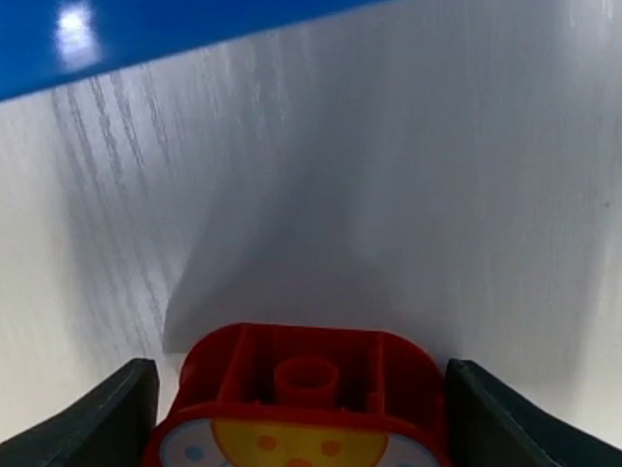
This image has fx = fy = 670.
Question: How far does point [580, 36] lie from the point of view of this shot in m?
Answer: Around 0.119 m

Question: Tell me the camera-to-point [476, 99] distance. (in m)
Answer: Around 0.125 m

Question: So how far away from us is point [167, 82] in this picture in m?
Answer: Around 0.131 m

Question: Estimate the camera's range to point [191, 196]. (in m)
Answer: Around 0.139 m

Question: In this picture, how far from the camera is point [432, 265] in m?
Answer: Around 0.138 m

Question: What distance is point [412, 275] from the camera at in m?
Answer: Around 0.140 m

